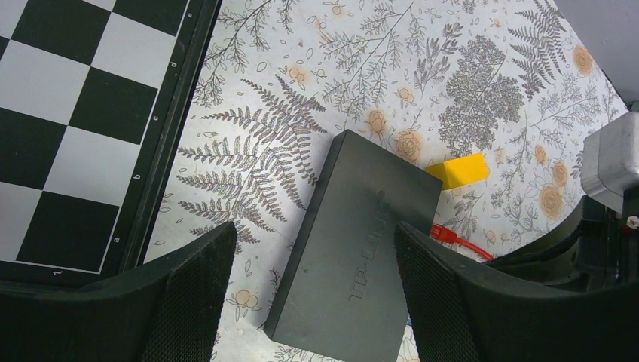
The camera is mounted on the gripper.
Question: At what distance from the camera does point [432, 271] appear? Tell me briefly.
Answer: 10.1 cm, roughly.

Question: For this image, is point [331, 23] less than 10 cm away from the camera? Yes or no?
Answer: no

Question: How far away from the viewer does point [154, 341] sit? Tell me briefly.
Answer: 7.6 cm, roughly.

